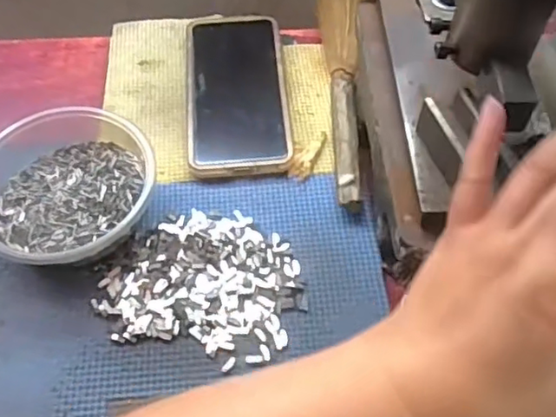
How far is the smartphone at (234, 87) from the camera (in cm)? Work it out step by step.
Opposite edges: (229, 17), (243, 175)
True span across the line of sight: about 12.3 cm
Span in the image = sqrt((243 - 229)^2 + (175 - 17)^2) = 159 px
Focal length: about 600 px
Depth = focal length * true span / span in the image = 600 * 12.3 / 159 = 46.4 cm
